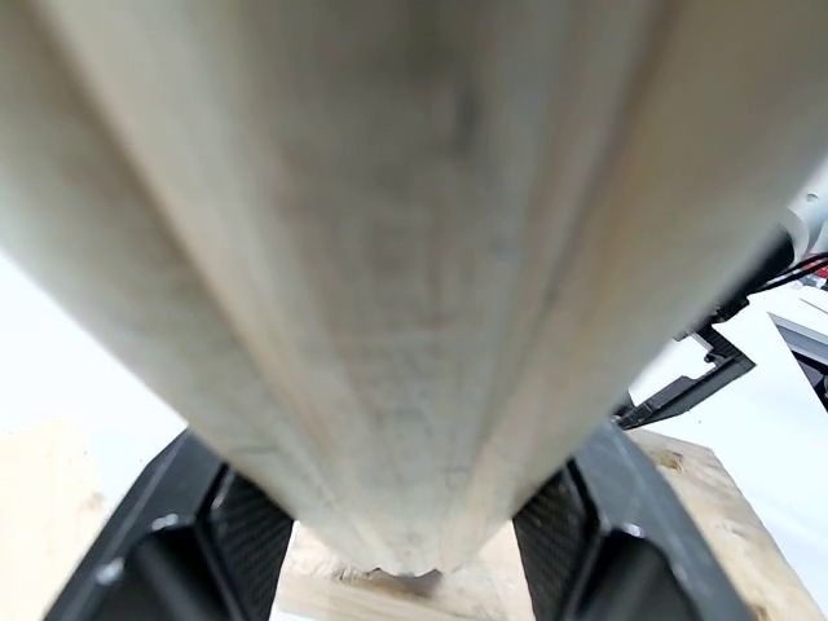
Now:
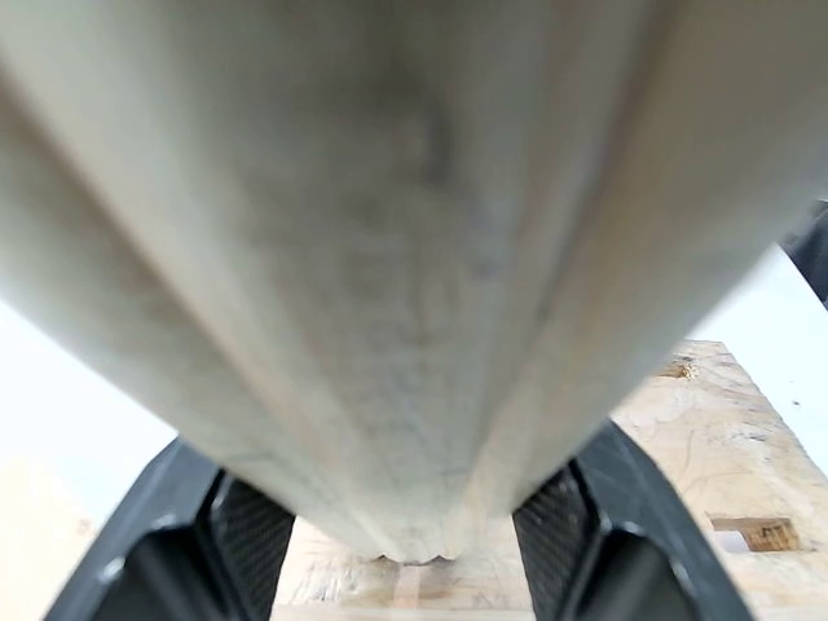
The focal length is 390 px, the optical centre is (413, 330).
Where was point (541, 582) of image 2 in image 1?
on the gripper
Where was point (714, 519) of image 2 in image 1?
out of view
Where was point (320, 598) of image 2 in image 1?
out of view
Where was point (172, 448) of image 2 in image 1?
on the gripper
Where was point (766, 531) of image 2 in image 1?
out of view
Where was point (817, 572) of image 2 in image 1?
out of view
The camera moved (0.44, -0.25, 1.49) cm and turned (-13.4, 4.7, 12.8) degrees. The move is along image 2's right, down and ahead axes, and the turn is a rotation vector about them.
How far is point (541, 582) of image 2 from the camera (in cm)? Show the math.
In image 1: it moves with the camera, so can't triangulate
Estimated depth ≈ 6.7 cm
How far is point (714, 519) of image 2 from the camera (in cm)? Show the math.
In image 1: out of view, so can't triangulate
Estimated depth ≈ 11.3 cm
